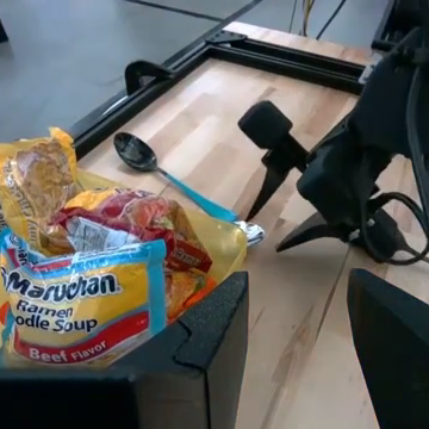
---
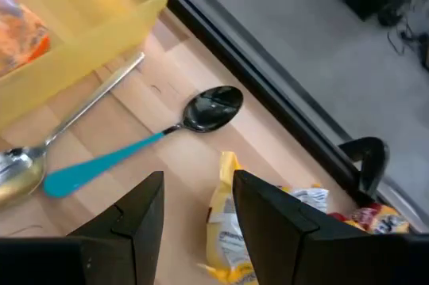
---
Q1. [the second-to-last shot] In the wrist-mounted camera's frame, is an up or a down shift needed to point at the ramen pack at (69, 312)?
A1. down

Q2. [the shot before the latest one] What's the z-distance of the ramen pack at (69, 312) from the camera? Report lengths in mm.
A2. 243

